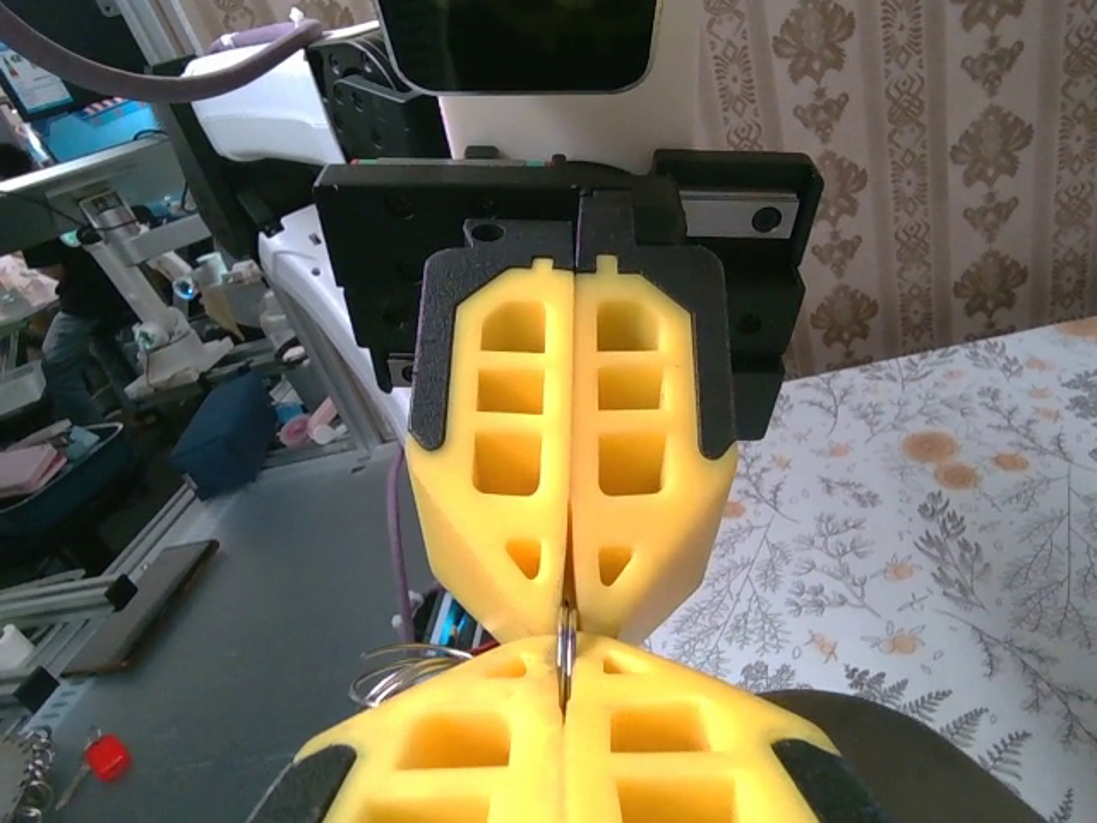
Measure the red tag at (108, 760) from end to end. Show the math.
Actual span ≈ 3.5 cm
Edges: (97, 738), (117, 778)
Span in the image = √((117 - 97)² + (778 - 738)²) = 45 px
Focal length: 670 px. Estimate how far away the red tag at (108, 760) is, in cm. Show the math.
Distance from the camera = focal length · actual span / span in the image = 670 · 3.5 / 45 = 52.1 cm
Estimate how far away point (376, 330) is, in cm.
15.4
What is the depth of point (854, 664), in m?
0.391
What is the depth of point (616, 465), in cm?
10.5
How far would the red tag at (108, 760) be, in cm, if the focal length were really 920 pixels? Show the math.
Distance from the camera = focal length · actual span / span in the image = 920 · 3.5 / 45 = 71.6 cm
